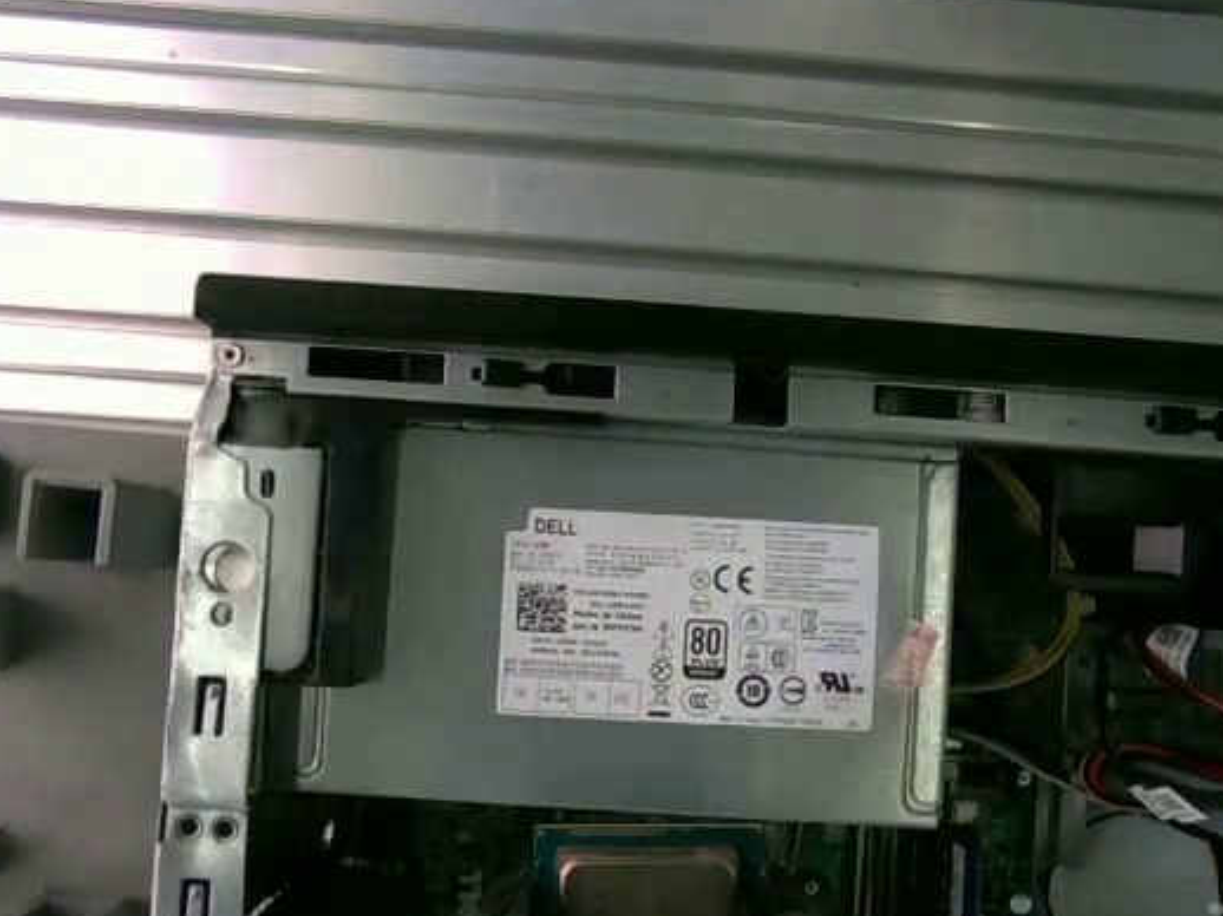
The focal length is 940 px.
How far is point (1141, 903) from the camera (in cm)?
34.8
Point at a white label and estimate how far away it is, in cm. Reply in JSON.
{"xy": [702, 619], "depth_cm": 19.3}
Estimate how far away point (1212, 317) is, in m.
0.360
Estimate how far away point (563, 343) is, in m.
0.183
